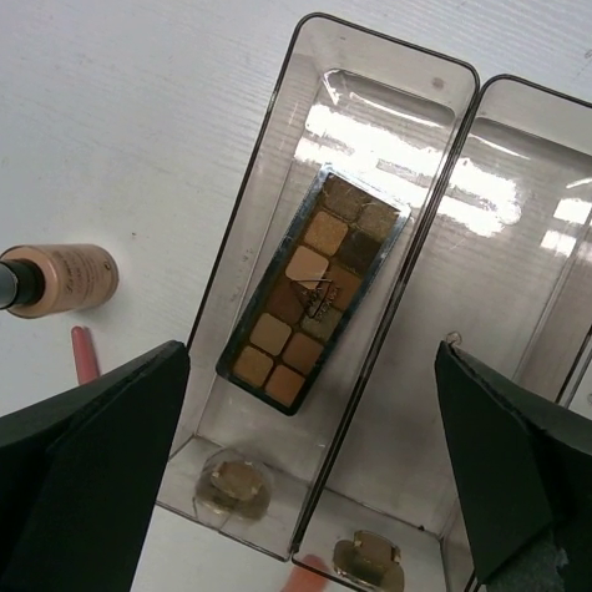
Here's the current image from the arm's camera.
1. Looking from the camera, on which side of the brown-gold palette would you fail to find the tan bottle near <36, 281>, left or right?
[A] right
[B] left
[A] right
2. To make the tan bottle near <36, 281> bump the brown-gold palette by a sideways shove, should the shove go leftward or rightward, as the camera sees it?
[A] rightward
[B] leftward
[A] rightward
